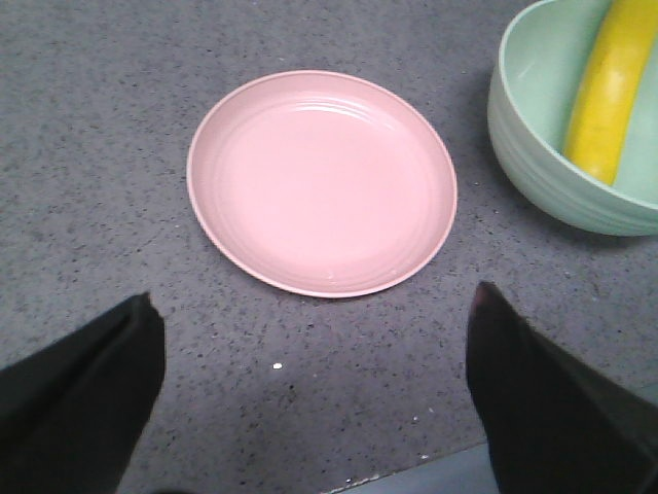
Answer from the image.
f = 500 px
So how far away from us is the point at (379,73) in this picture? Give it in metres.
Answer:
0.459 metres
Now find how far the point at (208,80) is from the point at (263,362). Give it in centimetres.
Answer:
24.4 centimetres
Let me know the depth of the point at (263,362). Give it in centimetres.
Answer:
32.1 centimetres
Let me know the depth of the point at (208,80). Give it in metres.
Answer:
0.430 metres
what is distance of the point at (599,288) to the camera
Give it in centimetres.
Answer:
37.8 centimetres
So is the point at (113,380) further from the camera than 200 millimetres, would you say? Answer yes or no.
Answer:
no
